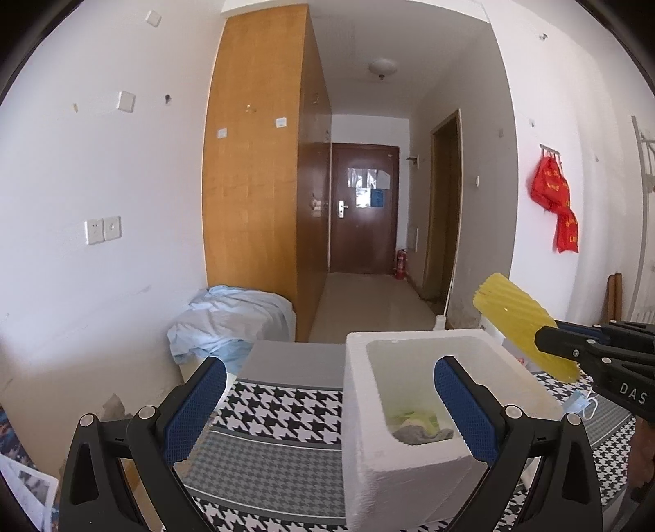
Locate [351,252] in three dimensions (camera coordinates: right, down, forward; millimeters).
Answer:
(346, -503, 3867)

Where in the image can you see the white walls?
(102,172)

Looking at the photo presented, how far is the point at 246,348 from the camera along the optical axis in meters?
1.012

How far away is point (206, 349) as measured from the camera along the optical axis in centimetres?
100.5

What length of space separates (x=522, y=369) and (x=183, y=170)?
147.9cm

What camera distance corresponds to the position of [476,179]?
155.0 centimetres

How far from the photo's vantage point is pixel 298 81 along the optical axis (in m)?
1.072

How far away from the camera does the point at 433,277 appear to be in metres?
2.766

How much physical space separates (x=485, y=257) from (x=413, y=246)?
1842mm

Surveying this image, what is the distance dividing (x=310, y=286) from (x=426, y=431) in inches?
70.30

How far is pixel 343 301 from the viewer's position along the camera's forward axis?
281.6 centimetres

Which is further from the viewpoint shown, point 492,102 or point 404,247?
point 404,247

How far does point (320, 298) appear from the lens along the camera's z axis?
111.28 inches

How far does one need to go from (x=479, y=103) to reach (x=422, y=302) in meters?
2.194

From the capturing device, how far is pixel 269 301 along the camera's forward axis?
1.348 metres

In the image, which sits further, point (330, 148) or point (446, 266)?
point (330, 148)

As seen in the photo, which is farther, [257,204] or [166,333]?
[257,204]

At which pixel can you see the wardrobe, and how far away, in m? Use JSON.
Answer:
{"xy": [254, 164], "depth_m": 1.239}

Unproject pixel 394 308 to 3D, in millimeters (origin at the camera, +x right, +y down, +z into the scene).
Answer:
(704, 253, 2649)

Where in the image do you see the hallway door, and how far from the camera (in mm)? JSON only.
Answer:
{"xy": [364, 209], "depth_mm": 3666}
